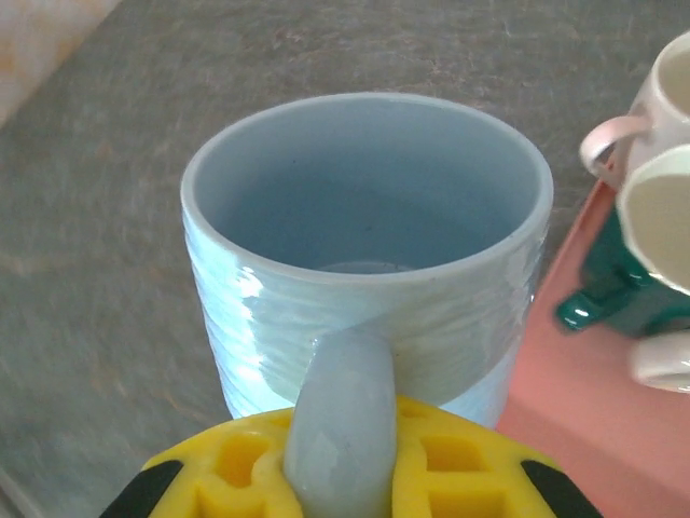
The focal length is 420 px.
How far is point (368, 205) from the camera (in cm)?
15.1
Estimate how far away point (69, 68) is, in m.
0.537
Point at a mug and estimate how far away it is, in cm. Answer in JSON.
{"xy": [380, 216], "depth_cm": 15.2}
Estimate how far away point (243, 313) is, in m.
0.089
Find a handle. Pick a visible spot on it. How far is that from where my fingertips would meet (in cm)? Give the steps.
Where the fingertips would meet: at (351, 414), depth ≈ 9.3 cm
Handle: at (341, 448), depth ≈ 6.0 cm
Ahead = object depth - fingertip depth = 6.0 - 9.3 = -3.3 cm
Right of the fingertips ≈ -0.2 cm
Down from the fingertips ≈ -0.8 cm
Total distance = √(ahead² + right² + down²) = √((-3.3)² + (-0.2)² + (-0.8)²) = 3.4 cm
